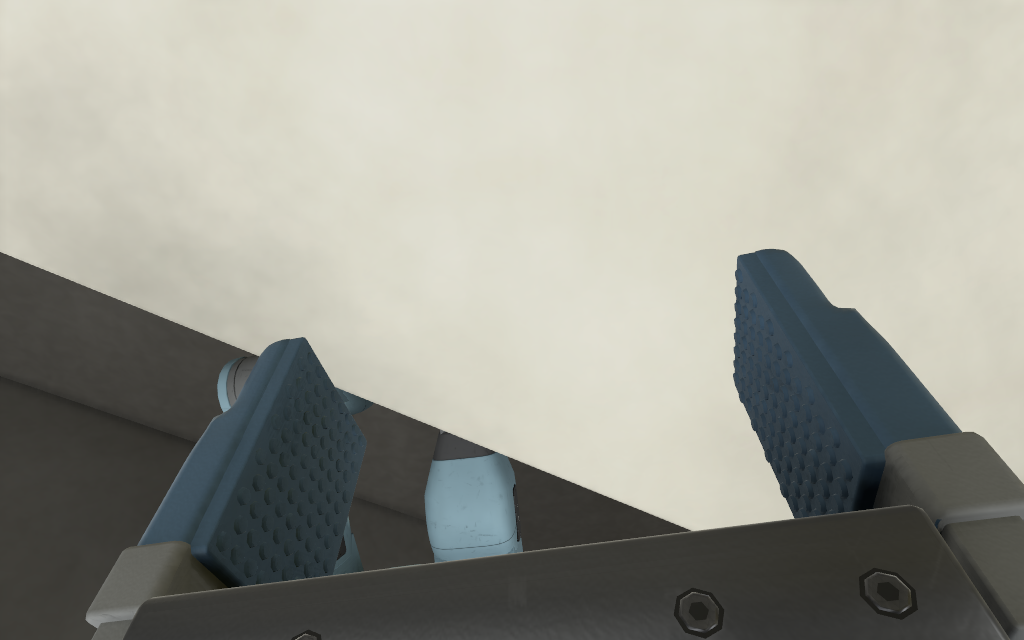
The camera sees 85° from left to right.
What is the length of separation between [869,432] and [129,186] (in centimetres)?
37.8

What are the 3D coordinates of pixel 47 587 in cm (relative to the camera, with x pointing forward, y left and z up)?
(131.6, 109.9, -63.3)

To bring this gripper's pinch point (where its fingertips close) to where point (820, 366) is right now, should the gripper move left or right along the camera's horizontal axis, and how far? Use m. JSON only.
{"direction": "right", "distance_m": 0.044}

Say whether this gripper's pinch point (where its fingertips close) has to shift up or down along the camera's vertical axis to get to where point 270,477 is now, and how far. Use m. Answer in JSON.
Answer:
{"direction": "down", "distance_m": 0.020}

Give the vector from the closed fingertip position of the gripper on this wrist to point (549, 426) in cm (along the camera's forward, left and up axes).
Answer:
(31.7, -2.7, -7.6)

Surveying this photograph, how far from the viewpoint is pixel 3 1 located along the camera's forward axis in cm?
26.5

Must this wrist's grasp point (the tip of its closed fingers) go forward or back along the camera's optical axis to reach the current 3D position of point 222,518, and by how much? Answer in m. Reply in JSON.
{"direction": "back", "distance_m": 0.041}

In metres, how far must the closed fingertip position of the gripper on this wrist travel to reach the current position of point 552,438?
0.339

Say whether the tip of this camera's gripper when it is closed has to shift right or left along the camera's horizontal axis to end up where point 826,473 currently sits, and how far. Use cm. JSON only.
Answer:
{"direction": "right", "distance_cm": 4.4}

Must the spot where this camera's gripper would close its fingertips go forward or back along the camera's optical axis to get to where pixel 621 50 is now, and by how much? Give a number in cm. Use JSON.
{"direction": "forward", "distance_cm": 14.8}

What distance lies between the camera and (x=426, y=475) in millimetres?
1850

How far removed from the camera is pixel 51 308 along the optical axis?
143.0 centimetres

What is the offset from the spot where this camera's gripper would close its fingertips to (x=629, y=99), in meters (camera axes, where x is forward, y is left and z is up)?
(0.162, -0.058, 0.126)

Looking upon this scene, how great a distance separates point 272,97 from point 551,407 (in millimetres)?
281

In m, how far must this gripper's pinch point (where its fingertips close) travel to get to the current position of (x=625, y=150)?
0.215

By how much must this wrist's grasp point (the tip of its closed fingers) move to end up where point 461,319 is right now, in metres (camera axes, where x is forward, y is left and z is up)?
(0.251, 0.038, 0.010)

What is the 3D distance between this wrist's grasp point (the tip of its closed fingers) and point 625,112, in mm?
213

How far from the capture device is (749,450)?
0.466 meters

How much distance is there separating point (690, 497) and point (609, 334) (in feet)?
0.698

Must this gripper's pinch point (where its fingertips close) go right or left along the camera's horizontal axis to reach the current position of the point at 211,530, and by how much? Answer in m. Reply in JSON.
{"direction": "left", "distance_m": 0.051}
